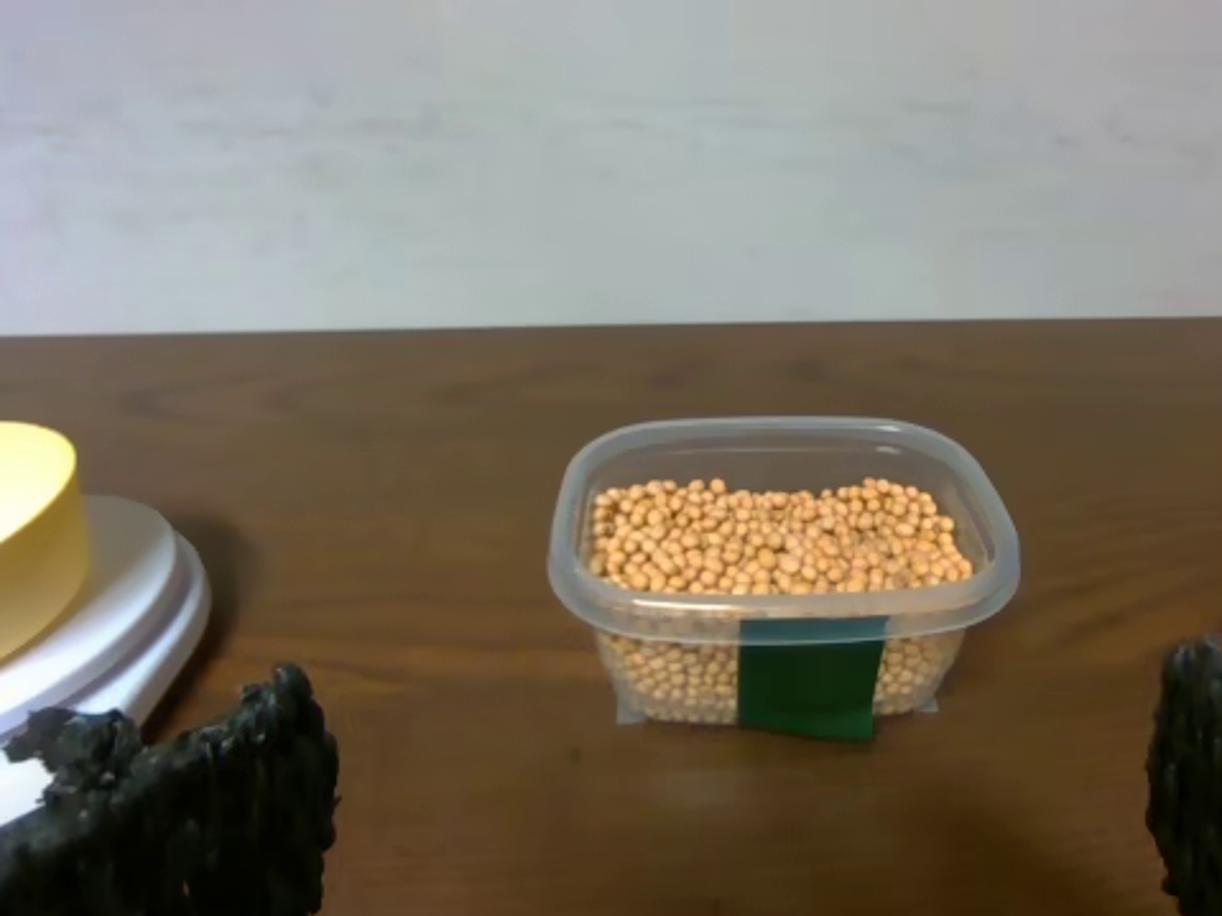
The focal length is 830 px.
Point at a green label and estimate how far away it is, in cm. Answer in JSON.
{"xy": [807, 690], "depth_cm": 27.4}
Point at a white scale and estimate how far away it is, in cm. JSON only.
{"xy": [103, 664], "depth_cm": 28.2}
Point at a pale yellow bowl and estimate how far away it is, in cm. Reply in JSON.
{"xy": [1, 534], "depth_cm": 25.8}
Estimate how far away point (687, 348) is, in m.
0.579
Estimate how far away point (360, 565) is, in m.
0.379
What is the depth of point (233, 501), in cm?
42.3
